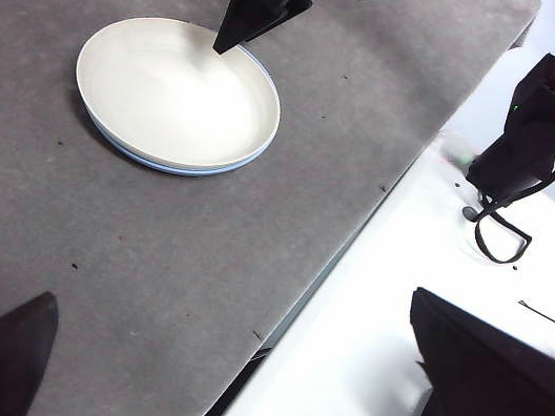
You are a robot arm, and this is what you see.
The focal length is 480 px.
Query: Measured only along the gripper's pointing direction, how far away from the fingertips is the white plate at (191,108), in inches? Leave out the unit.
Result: 15.2
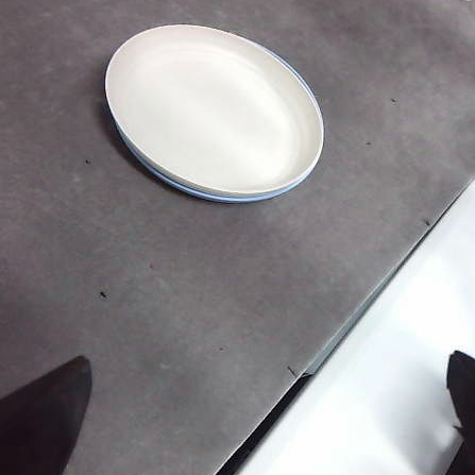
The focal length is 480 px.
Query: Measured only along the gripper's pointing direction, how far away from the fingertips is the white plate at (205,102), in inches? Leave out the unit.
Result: 15.2
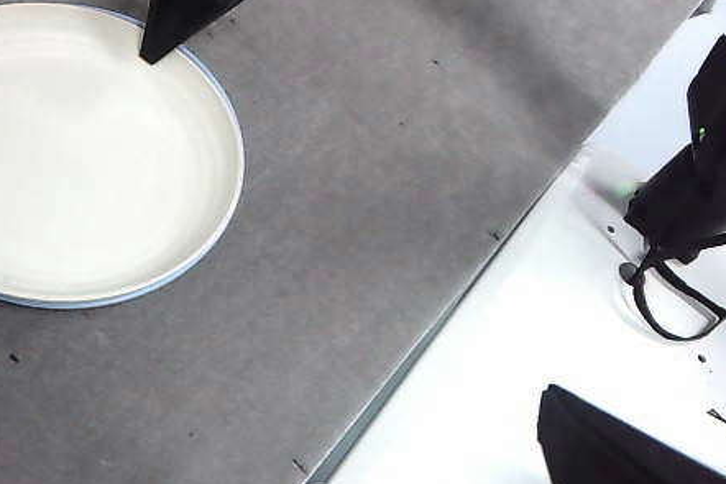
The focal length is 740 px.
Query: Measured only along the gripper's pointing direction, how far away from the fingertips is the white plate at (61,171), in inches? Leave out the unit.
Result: 12.8
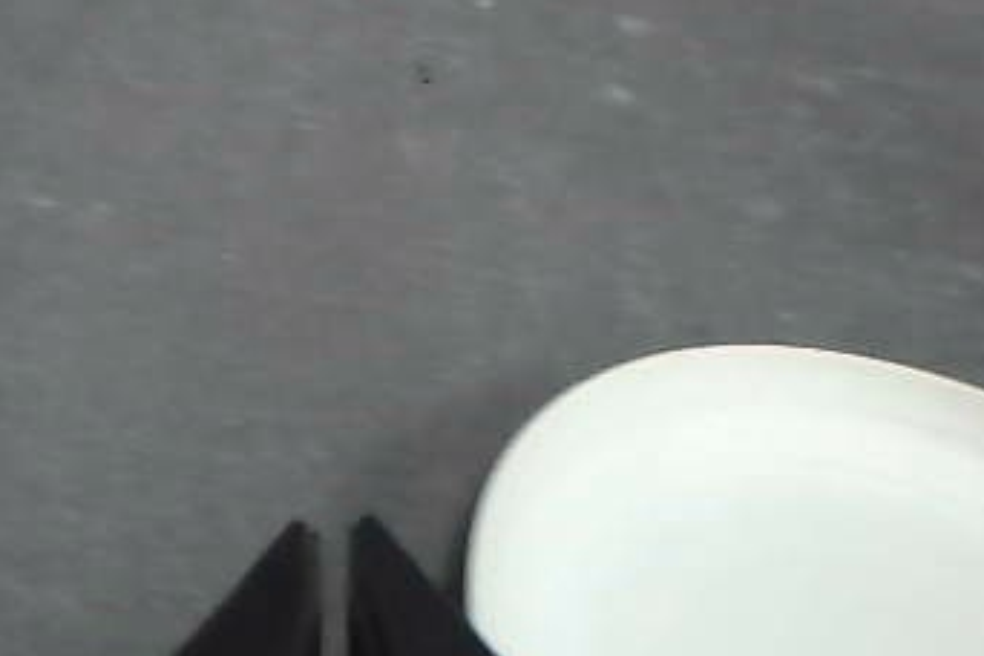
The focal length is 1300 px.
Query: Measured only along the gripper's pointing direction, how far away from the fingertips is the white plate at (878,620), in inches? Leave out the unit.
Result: 5.4
